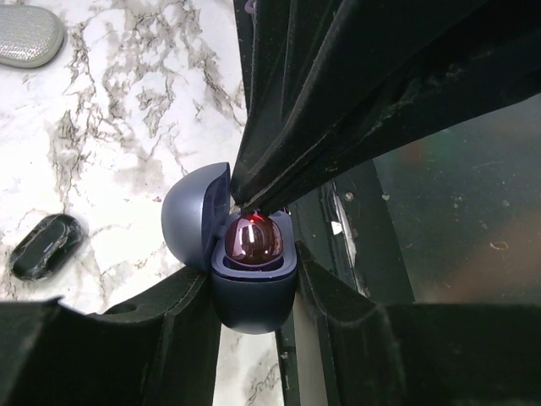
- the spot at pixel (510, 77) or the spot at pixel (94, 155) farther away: spot at pixel (94, 155)
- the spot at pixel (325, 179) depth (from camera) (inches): 3.5
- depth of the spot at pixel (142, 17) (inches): 17.9
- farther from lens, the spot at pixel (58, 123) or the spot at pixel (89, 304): spot at pixel (58, 123)
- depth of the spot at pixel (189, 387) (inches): 3.2
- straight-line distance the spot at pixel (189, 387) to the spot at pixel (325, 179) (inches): 2.5
